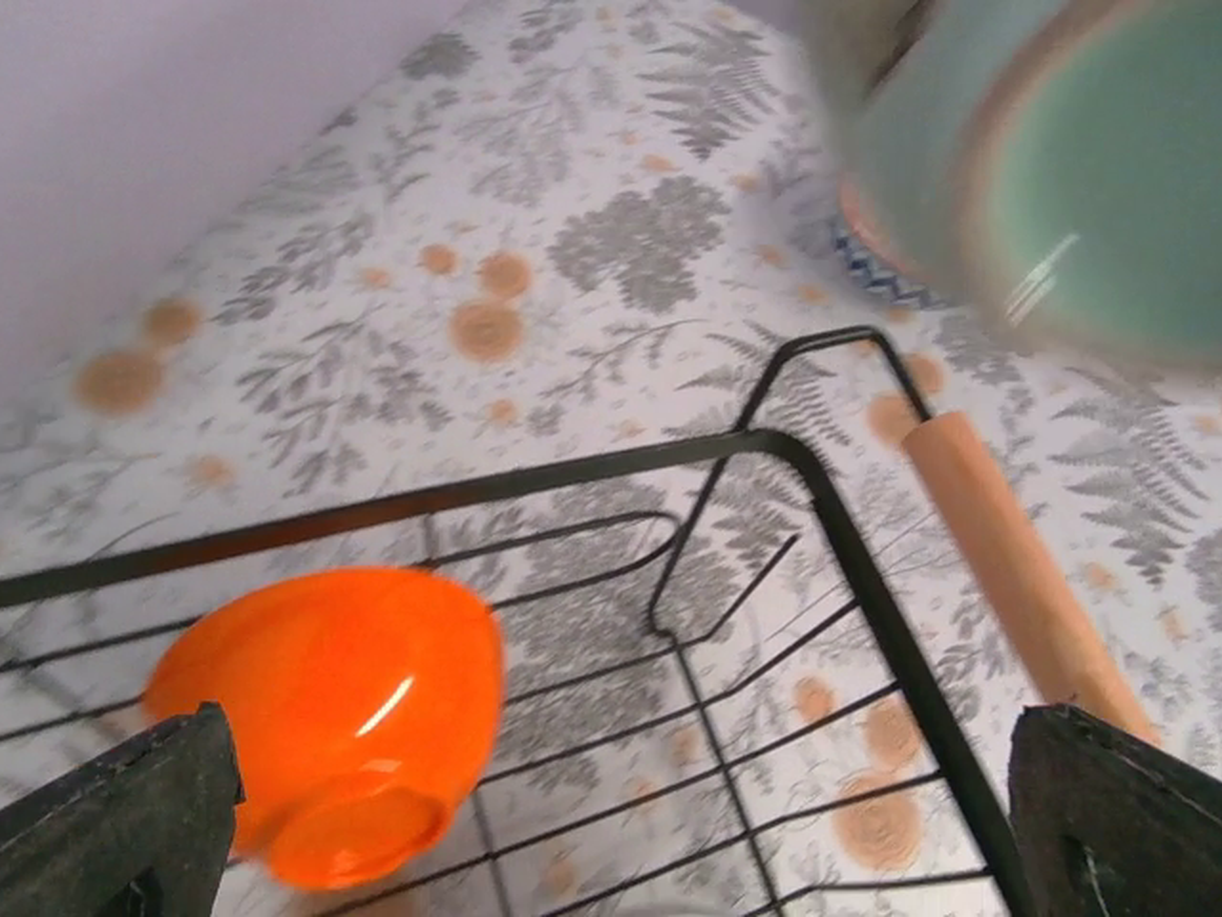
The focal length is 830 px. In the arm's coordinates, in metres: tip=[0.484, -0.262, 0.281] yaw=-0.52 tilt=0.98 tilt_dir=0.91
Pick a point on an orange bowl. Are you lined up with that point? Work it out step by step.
Orange bowl: at (348, 660)
Where the gripper would land, going straight down: (491, 886)
Offset right in the picture ~ -0.050 m
Offset up in the picture ~ 0.052 m
Picture right, in the arm's axes = (cos(yaw), sin(yaw)) = (cos(-0.52), sin(-0.52)) = (0.868, -0.497)
Picture up, in the arm's axes = (-sin(yaw), cos(yaw)) = (0.497, 0.868)
Move = offset right * picture right + offset up * picture up = -0.050 * (0.868, -0.497) + 0.052 * (0.497, 0.868) = (-0.018, 0.070) m
Goal = tip + move = (0.484, -0.262) + (-0.018, 0.070) = (0.466, -0.192) m
Distance to move = sqrt((-0.018)**2 + 0.070**2) = 0.072 m
Lined up (within 0.02 m)? 0.072 >= 0.02, so no
